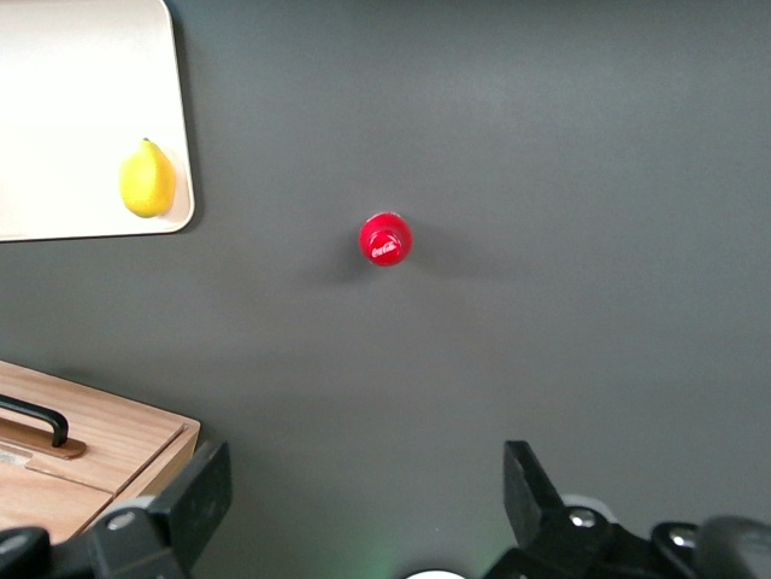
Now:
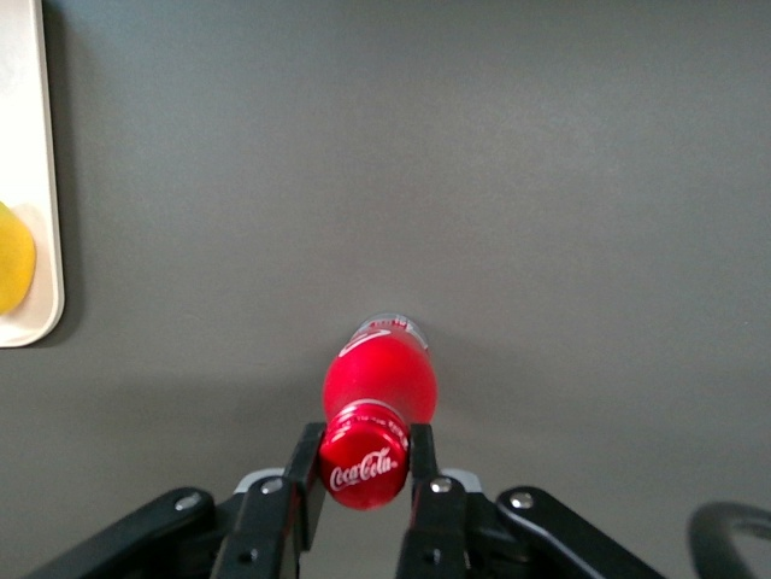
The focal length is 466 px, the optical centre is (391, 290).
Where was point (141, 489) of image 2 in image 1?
[244, 314]
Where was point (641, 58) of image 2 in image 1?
[531, 56]
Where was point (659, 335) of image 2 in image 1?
[538, 221]
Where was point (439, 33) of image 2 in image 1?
[413, 40]
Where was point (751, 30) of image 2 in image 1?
[593, 41]
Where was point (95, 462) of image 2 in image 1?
[216, 300]
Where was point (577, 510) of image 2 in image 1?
[491, 320]
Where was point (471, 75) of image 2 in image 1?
[432, 66]
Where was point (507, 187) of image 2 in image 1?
[453, 135]
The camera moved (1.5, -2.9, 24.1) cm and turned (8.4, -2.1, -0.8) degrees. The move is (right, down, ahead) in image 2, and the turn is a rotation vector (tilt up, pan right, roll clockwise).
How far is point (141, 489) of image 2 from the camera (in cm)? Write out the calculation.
In image 1: (244, 314)
Lens distortion: small
Corrected for the turn = (244, 314) rotated by (-8.4, 2.1, 0.8) degrees = (259, 381)
Parallax in x = 259 - 141 = 118 px
Pixels from centre = 259 - 391 = -132 px
Depth = (focal length · move right - pixels from centre · move ahead) / parallax = (466 · 1.5 - (-132) · 24.1) / 118 = (699 - (-3181.2)) / 118 = 3880.2 / 118 = 32.9 cm
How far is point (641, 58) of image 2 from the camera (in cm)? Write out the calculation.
In image 1: (531, 56)
Lens distortion: small
Corrected for the turn = (531, 56) rotated by (-8.4, 2.1, 0.8) degrees = (544, 136)
Parallax in x = 544 - 641 = -97 px
Pixels from centre = 544 - 391 = 153 px
Depth = (focal length · move right - pixels from centre · move ahead) / parallax = (466 · 1.5 - 153 · 24.1) / (-97) = (699 - 3687.3) / (-97) = -2988.3 / (-97) = 30.8 cm
